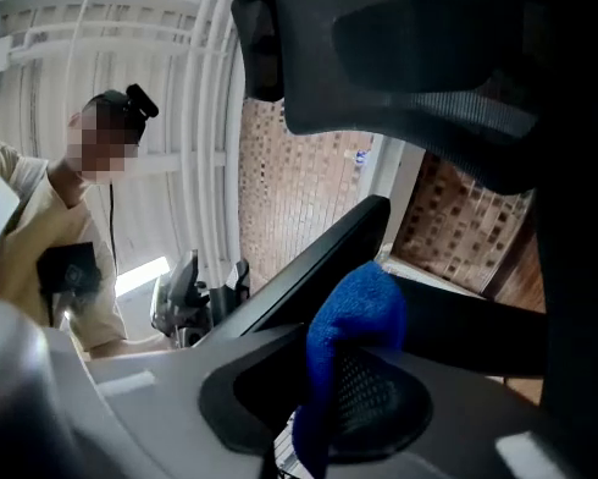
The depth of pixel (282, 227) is 1.7 m.
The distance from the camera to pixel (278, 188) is 1.6 m.
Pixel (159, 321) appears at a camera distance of 0.2 m.
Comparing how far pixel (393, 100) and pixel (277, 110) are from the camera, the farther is pixel (277, 110).
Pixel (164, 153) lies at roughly 1.7 m from the camera.
